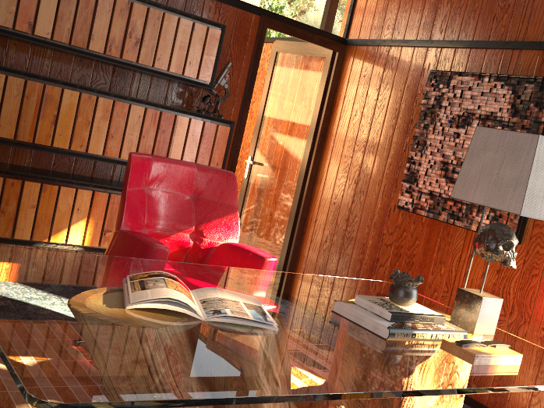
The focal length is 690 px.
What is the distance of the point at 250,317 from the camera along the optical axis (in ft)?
6.32

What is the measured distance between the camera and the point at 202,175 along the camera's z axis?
11.0 ft

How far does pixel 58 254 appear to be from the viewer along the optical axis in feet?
7.43

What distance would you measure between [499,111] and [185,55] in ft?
5.87

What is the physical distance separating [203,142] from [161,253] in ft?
5.18

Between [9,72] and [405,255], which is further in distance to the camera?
[405,255]

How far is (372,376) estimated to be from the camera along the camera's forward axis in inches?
67.6

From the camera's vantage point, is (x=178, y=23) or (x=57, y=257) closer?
(x=57, y=257)

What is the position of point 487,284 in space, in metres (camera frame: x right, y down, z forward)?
(1.17, 0.43, 3.69)

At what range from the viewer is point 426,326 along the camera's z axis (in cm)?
223

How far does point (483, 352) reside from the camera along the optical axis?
2.08 metres

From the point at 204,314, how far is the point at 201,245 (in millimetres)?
1396

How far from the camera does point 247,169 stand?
554cm

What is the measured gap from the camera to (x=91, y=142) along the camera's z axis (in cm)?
381

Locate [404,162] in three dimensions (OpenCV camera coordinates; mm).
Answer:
(835, -261, 4339)

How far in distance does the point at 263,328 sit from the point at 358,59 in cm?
328

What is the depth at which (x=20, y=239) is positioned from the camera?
12.2 feet

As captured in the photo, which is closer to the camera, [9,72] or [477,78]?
[9,72]

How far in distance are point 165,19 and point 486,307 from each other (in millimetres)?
2430

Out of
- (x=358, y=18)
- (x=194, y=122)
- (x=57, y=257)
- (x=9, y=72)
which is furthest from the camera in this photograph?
(x=358, y=18)

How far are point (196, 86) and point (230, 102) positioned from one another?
0.38 meters

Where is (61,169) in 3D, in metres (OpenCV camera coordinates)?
(-1.22, -0.20, 4.08)

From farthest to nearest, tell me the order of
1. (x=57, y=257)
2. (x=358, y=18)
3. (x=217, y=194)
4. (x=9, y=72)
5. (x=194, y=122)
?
(x=358, y=18) → (x=194, y=122) → (x=9, y=72) → (x=217, y=194) → (x=57, y=257)
